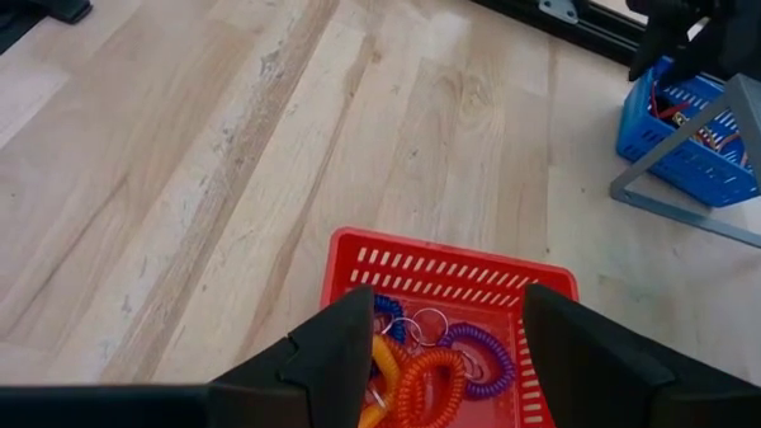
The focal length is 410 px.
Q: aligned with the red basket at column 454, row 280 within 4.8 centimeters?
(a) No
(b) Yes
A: (a) No
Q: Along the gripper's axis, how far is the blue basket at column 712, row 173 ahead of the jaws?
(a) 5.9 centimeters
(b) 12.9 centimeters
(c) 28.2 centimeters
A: (c) 28.2 centimeters
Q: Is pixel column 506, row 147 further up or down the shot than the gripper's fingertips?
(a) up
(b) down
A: (a) up
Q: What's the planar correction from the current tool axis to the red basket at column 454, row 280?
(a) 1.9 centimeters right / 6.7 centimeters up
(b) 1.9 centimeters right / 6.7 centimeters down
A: (b) 1.9 centimeters right / 6.7 centimeters down
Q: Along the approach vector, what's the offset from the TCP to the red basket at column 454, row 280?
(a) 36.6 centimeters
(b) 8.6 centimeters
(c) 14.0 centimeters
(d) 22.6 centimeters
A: (c) 14.0 centimeters
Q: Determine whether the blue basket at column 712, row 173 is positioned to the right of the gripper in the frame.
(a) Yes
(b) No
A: (a) Yes
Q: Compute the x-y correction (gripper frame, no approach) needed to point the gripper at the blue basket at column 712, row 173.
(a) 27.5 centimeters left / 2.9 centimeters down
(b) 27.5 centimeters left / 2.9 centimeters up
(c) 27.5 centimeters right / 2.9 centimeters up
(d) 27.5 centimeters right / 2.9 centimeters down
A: (d) 27.5 centimeters right / 2.9 centimeters down
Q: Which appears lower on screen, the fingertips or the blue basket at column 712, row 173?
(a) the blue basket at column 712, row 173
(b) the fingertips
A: (b) the fingertips
